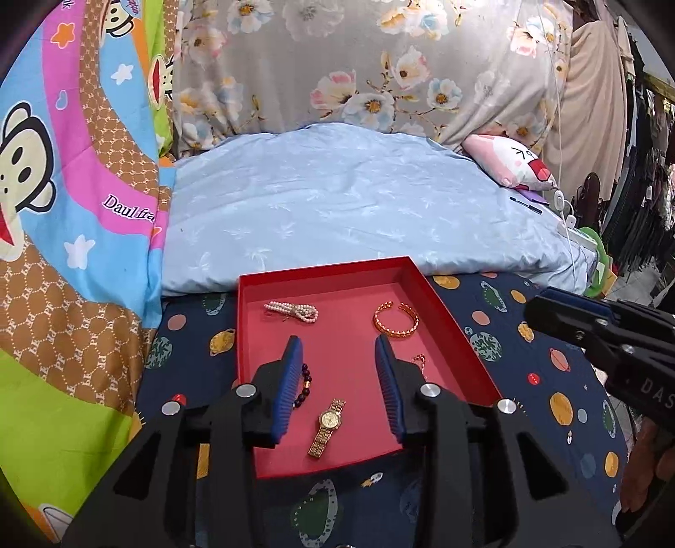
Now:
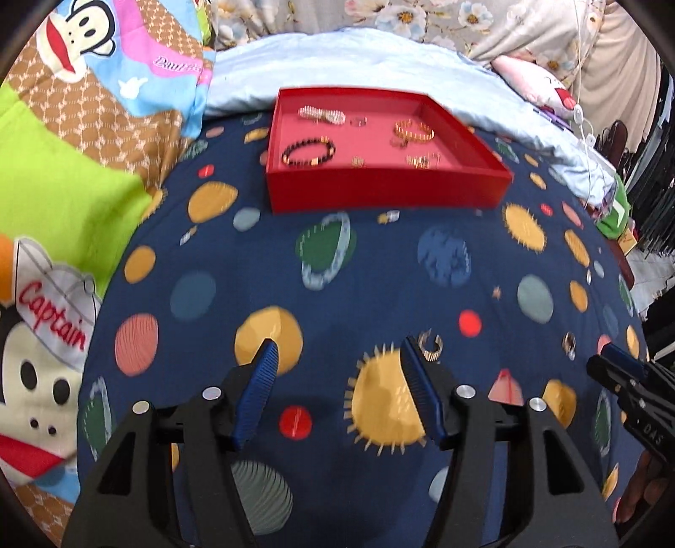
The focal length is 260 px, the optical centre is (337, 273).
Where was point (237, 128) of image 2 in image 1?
[200, 318]
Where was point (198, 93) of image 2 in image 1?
[151, 270]
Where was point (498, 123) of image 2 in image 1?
[482, 261]
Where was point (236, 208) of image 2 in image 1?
hidden
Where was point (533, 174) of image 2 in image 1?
[520, 326]
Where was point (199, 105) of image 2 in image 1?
[154, 287]
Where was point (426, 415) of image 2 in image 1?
on the gripper
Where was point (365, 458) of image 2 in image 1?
out of view
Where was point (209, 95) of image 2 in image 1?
[164, 267]
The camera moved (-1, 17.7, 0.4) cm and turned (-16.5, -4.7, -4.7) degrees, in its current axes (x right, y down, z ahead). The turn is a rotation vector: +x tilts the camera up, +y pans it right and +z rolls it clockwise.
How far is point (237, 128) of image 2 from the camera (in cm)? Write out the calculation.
In image 1: (200, 318)
Lens distortion: too large to triangulate
Depth ≈ 32.8 cm
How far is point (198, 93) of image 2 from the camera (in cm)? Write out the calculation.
In image 1: (151, 270)
Lens distortion: too large to triangulate
Depth ≈ 30.4 cm
